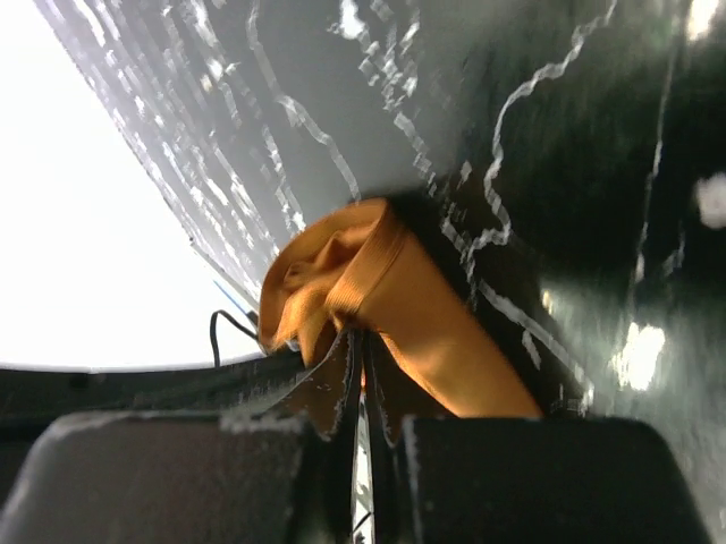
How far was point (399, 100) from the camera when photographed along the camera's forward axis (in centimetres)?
9.8

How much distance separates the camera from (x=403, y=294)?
0.393 feet

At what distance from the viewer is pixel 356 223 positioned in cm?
13.6

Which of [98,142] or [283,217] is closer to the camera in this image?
[283,217]

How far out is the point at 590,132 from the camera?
0.07m

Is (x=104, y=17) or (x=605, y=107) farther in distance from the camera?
(x=104, y=17)

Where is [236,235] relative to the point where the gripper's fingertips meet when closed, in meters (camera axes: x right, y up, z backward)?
(-0.100, 0.052, -0.194)

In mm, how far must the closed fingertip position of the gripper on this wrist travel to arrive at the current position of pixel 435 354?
34

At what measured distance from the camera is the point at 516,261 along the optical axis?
10.0 centimetres

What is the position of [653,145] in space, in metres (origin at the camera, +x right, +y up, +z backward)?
(0.040, 0.018, -0.061)

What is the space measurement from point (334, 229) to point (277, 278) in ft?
0.09

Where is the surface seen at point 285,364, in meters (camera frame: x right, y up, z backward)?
(-0.027, -0.029, -0.145)

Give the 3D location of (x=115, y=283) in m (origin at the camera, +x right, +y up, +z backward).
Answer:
(-0.378, -0.011, -0.660)

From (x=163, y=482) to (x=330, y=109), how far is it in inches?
4.34

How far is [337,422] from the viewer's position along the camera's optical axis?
71 mm

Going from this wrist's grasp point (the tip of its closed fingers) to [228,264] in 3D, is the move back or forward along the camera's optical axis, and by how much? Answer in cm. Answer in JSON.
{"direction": "forward", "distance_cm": 33.0}

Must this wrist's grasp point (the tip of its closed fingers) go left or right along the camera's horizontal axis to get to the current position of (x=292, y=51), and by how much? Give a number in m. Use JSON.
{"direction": "left", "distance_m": 0.019}

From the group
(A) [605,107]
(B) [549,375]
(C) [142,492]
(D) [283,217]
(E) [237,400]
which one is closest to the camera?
(C) [142,492]

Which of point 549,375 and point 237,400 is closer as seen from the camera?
point 549,375

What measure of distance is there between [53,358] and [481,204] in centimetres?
75.1

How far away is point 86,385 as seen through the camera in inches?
5.37

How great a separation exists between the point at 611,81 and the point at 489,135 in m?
0.03

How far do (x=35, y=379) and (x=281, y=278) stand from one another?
8.0cm

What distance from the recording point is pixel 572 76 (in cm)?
6.4

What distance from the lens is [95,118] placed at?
55.1 centimetres

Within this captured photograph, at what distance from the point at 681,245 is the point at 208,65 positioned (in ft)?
0.57

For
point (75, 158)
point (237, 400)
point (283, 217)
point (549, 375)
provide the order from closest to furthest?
1. point (549, 375)
2. point (237, 400)
3. point (283, 217)
4. point (75, 158)
